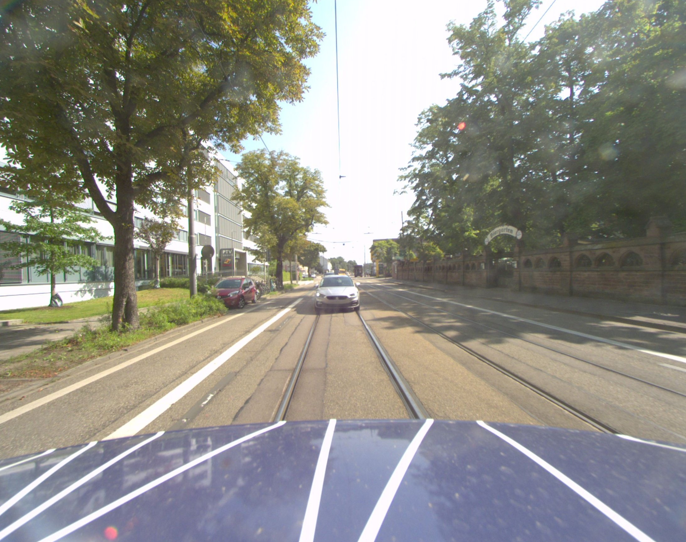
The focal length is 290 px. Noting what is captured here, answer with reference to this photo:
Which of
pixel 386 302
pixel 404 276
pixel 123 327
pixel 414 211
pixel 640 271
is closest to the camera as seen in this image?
pixel 123 327

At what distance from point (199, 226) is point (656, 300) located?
40250 mm

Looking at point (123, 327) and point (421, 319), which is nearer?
point (123, 327)

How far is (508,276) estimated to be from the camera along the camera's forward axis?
61.3ft

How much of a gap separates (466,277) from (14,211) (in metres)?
26.5

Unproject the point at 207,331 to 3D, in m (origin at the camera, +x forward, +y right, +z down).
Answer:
(8.64, -4.19, 1.86)

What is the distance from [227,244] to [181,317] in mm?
38541

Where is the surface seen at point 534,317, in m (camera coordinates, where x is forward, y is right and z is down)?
(9.64, 6.28, 1.53)

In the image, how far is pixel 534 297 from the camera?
47.2 ft

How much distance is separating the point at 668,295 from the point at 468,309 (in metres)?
5.67

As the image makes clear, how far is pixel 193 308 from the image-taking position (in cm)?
1022

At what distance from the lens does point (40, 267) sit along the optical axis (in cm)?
1503

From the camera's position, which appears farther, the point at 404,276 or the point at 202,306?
the point at 404,276

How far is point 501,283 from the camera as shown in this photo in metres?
19.5

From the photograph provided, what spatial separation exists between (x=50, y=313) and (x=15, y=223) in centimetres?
582

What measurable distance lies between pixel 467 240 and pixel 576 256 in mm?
23557

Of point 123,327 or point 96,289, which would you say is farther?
point 96,289

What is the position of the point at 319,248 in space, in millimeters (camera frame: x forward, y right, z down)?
(65007, -5469, -4963)

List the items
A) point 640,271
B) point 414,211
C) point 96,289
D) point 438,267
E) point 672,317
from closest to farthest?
point 672,317, point 640,271, point 96,289, point 438,267, point 414,211

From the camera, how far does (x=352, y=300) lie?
11227 millimetres

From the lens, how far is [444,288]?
23168 mm

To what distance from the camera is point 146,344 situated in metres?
7.02

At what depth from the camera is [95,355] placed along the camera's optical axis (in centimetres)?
605
